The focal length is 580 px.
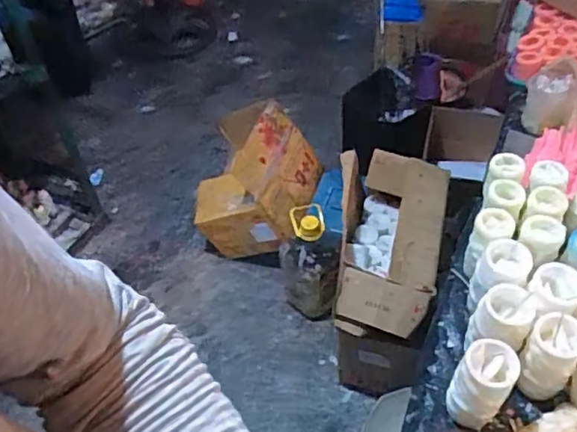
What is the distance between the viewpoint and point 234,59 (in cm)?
241.1

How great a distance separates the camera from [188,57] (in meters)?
2.502

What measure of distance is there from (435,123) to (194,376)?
1.364 m

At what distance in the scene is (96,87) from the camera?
2.371 metres

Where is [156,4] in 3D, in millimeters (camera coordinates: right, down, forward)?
(-577, -928, 2593)

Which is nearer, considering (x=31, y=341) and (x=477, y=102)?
(x=31, y=341)

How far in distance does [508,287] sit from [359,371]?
73.6 cm

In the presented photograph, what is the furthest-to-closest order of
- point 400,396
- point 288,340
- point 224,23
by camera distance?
point 224,23 > point 288,340 > point 400,396

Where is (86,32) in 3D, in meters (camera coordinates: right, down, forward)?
(-0.861, -0.785, 2.551)

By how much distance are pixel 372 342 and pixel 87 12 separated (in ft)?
6.488

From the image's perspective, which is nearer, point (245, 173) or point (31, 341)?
point (31, 341)

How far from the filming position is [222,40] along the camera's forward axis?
2.481 meters

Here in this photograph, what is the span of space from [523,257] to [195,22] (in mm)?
2120

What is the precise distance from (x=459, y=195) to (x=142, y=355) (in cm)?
124.9

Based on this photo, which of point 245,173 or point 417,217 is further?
point 245,173

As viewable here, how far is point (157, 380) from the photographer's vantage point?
0.372m

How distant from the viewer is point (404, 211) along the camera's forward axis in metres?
1.331

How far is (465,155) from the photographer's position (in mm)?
1684

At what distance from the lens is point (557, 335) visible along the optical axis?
65.0 cm

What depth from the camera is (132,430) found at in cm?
35.7

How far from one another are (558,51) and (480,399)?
83.4 cm

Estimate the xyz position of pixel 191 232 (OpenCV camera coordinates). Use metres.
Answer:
(-0.285, 0.050, 1.754)

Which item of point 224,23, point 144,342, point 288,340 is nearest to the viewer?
point 144,342
